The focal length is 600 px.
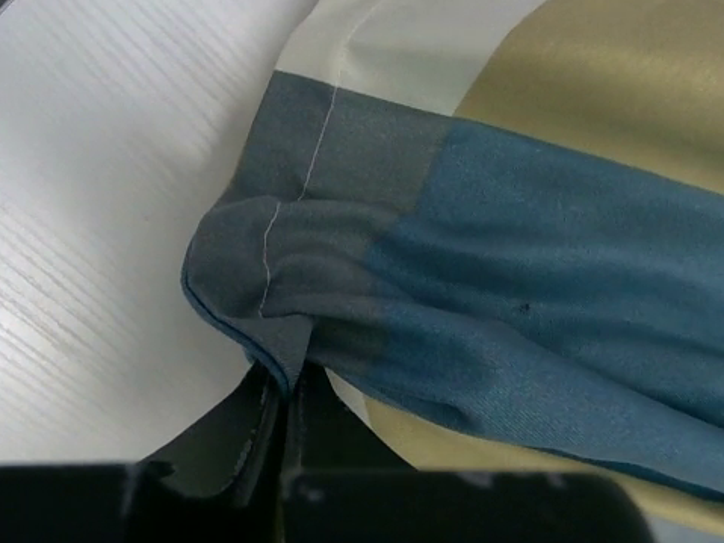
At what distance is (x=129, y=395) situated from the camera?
206 mm

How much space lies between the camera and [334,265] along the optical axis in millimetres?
177

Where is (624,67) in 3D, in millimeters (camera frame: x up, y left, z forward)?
(61, -78, 183)

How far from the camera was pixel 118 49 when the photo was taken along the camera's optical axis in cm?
18.1

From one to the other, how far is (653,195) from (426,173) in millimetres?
71

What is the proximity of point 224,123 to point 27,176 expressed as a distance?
65mm

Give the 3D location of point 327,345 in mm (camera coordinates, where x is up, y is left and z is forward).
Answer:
(-21, 10, 167)

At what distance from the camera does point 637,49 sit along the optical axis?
0.601 ft

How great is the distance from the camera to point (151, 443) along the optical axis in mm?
212

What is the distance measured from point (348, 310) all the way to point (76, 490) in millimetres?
133

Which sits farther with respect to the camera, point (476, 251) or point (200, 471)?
point (476, 251)

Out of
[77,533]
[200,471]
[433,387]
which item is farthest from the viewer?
[433,387]

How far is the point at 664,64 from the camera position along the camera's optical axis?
183 mm

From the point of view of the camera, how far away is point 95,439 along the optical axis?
20.5 centimetres

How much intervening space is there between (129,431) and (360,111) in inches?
5.45

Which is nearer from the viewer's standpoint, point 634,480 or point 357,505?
point 357,505

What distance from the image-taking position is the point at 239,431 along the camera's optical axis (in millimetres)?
88

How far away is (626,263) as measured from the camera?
0.630ft

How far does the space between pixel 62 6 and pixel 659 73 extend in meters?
0.180

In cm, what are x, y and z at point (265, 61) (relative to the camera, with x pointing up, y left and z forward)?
(7.0, 3.2, 19.7)

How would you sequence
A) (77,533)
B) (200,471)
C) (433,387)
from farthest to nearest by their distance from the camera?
1. (433,387)
2. (200,471)
3. (77,533)

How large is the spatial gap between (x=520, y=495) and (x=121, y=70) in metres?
0.188
